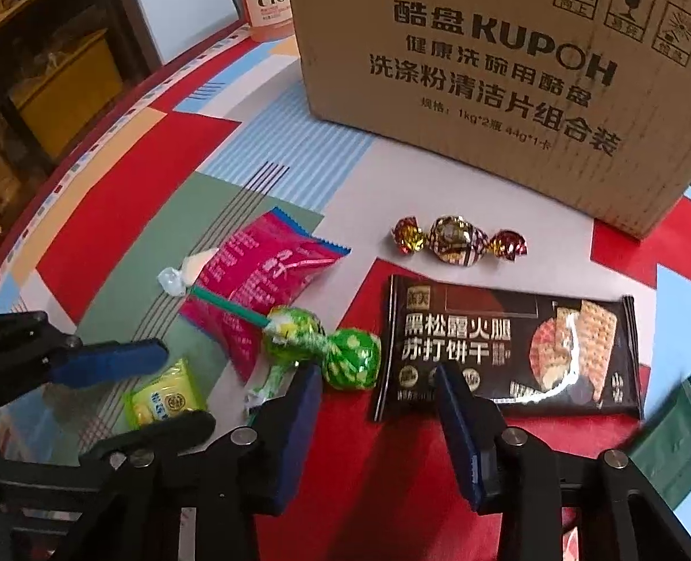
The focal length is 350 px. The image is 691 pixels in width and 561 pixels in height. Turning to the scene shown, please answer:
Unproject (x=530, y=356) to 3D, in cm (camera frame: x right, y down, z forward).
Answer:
(7.2, 3.0, 12.3)

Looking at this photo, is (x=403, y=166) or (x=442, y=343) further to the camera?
(x=403, y=166)

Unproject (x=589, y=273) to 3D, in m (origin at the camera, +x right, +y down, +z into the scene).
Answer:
(0.125, -0.003, 0.152)

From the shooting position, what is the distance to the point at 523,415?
117mm

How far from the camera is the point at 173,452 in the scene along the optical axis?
0.112 metres

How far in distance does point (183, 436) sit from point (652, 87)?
0.768ft

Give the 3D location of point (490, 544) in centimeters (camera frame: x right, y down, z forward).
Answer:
(5.4, 10.5, 10.3)

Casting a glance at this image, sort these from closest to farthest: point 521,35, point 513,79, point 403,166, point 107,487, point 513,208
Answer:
point 107,487, point 521,35, point 513,79, point 513,208, point 403,166

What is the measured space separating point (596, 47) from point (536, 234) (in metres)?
0.103

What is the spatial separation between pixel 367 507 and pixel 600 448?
0.338 ft

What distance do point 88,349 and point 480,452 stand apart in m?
0.153

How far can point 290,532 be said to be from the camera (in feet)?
0.380

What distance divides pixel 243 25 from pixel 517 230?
442mm

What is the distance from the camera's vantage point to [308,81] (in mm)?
199

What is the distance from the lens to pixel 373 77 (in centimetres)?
17.3

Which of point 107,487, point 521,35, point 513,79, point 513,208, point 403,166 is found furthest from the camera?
point 403,166

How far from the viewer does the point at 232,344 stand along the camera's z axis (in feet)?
0.473

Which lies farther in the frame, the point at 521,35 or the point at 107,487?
the point at 521,35

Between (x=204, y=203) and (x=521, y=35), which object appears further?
(x=204, y=203)

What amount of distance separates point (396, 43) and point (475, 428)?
16.8 centimetres

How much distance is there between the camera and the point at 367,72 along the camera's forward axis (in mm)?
172

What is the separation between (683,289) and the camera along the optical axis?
136mm

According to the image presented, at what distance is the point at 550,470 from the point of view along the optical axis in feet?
0.193
